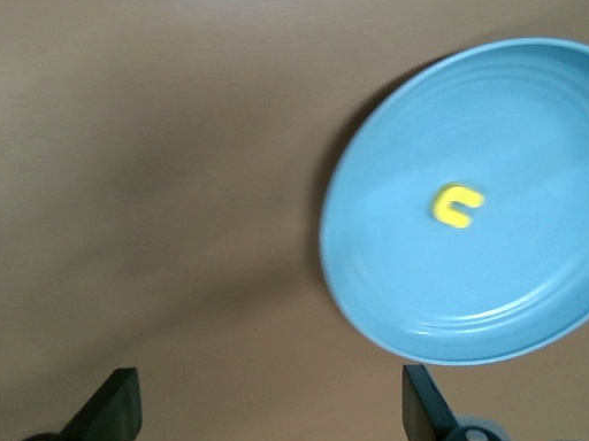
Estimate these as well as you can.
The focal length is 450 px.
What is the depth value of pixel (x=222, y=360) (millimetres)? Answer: About 300 millimetres
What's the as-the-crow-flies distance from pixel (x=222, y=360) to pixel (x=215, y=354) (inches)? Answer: About 0.3 inches
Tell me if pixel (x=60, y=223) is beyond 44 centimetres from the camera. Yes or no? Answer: No
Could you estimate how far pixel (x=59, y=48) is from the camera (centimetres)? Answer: About 21.3 centimetres
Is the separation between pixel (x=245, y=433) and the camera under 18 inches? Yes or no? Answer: Yes
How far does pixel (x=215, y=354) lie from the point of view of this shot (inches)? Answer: About 11.7 inches
